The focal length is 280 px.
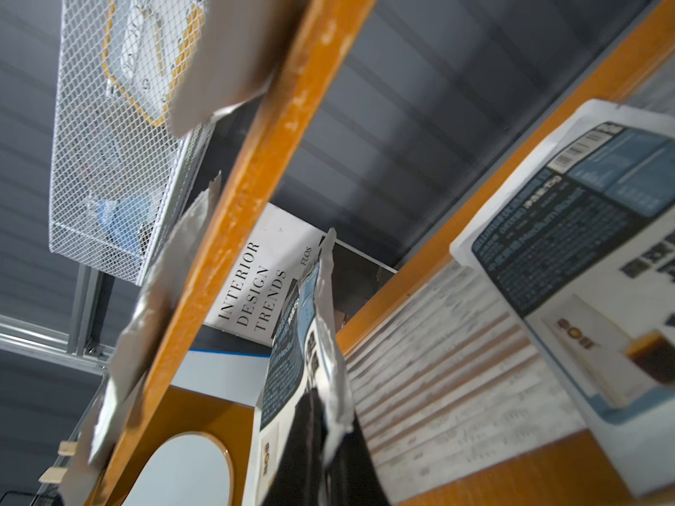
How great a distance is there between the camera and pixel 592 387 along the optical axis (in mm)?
103

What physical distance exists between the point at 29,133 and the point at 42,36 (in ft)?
0.43

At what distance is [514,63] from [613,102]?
268 millimetres

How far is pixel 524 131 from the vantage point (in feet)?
1.33

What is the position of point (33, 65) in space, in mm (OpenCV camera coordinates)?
(-370, -213, 331)

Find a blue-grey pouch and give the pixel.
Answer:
(303, 351)

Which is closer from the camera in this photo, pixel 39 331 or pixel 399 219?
pixel 399 219

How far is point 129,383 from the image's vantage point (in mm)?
118

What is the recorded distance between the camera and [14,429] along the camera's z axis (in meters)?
0.53

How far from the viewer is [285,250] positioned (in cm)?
40.1

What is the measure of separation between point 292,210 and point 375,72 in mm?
220

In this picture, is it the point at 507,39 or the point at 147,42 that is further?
the point at 507,39

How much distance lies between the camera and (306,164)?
0.42 m

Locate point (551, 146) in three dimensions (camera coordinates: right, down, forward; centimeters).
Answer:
(11.8, -5.5, 15.9)

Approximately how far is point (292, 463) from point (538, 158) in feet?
0.60

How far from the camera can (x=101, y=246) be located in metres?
0.34

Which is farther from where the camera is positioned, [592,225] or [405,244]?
[405,244]

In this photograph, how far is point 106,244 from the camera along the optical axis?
1.101 feet
